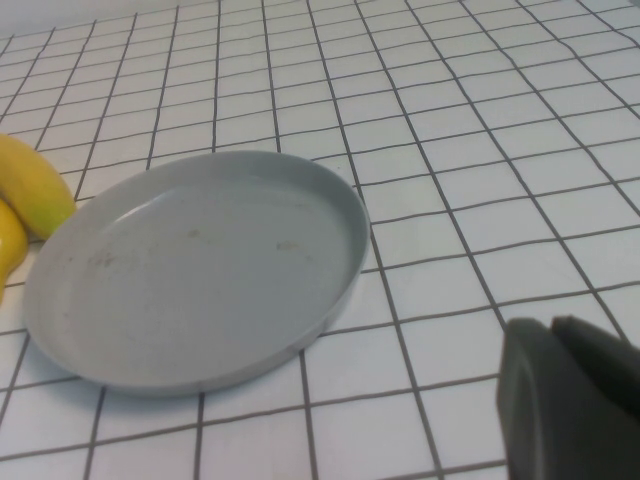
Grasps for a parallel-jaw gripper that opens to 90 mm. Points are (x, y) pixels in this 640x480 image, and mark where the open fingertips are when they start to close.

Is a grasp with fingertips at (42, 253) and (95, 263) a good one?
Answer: Yes

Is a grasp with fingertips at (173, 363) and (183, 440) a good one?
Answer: Yes

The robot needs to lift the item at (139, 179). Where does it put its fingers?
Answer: [[301, 279], [400, 301]]

